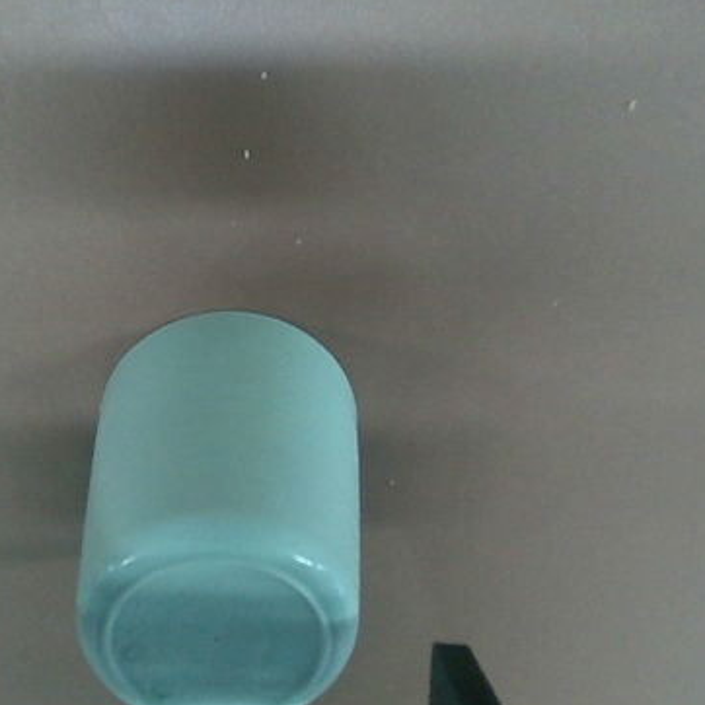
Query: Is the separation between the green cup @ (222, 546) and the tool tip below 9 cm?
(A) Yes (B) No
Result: (A) Yes
